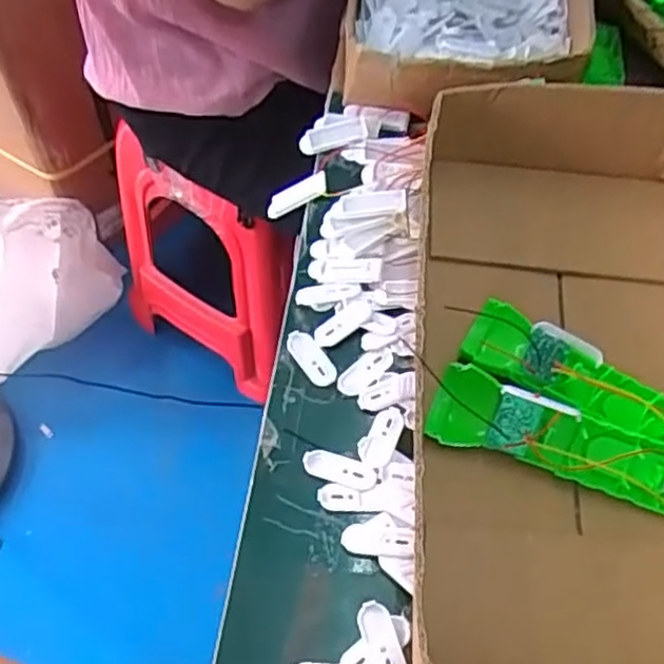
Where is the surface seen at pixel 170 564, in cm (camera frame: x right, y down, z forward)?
(-25.6, 37.2, 109.8)

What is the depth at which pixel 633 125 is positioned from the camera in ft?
1.828

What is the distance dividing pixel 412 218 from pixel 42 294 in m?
0.854

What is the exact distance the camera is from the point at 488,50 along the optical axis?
654mm

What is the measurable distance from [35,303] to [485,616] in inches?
40.28

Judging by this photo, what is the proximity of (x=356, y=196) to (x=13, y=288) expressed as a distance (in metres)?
0.825

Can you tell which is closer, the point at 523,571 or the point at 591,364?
the point at 523,571

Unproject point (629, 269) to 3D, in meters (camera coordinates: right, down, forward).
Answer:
(0.221, -0.042, 0.544)

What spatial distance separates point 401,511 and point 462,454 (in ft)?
0.179

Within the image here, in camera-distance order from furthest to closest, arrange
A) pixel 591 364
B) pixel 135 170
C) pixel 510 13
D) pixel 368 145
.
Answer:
1. pixel 135 170
2. pixel 510 13
3. pixel 368 145
4. pixel 591 364

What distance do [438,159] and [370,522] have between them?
0.292 meters

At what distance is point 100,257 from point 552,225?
976 millimetres

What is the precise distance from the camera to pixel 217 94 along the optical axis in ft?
2.609

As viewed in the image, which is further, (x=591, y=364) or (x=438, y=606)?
(x=591, y=364)

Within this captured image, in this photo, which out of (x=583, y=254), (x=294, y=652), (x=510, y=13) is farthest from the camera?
(x=510, y=13)

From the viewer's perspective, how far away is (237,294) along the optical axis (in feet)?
3.783

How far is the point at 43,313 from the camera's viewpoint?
1238 millimetres

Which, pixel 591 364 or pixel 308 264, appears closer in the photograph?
pixel 591 364

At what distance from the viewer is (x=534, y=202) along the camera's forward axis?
1.847 feet

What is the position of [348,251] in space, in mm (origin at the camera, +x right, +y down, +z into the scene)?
(13, -59, 578)

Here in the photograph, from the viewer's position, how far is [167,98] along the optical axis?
815mm

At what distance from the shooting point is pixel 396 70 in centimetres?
62.8

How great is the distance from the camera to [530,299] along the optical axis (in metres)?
0.558
